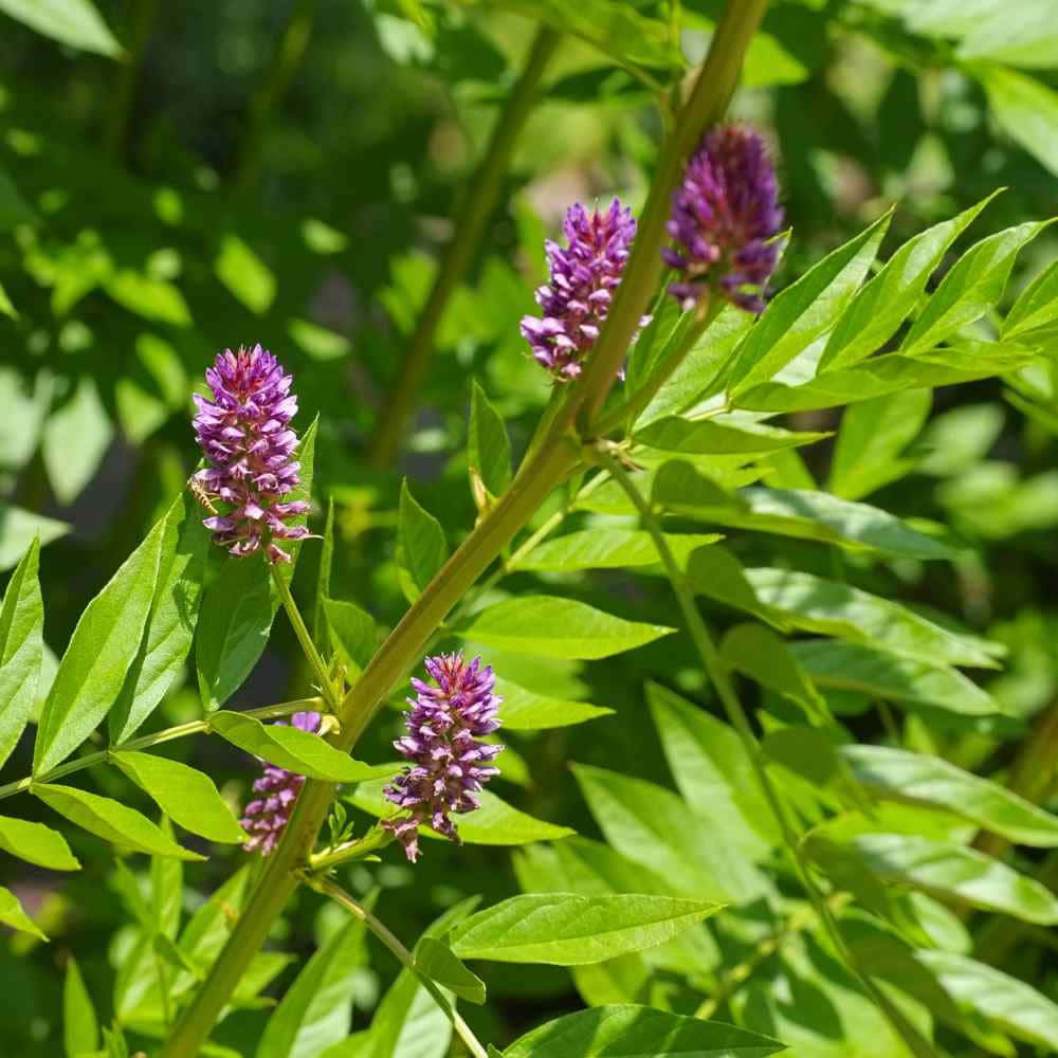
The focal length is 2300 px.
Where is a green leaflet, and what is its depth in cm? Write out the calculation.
Location: (573, 927)
Edge pixels: (451, 940), (719, 908)
Span in the image = √((719 - 451)² + (940 - 908)²) = 270 px
True span ≈ 5.1 cm
Distance = focal length · true span / span in the image = 2300 · 5.1 / 270 = 43.4 cm
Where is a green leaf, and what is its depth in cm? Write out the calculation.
Location: (892, 377)
Edge pixels: (740, 404), (1036, 349)
Span in the image = √((1036 - 740)² + (404 - 349)²) = 301 px
True span ≈ 5.5 cm
Distance = focal length · true span / span in the image = 2300 · 5.5 / 301 = 42.0 cm
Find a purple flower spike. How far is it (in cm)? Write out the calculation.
Location: (250, 453)
Edge pixels: (241, 349), (269, 561)
Span in the image = √((269 - 241)² + (561 - 349)²) = 214 px
True span ≈ 3.9 cm
Distance = focal length · true span / span in the image = 2300 · 3.9 / 214 = 41.9 cm
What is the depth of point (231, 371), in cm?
42.1
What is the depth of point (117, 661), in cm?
43.7
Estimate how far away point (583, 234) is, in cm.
43.2
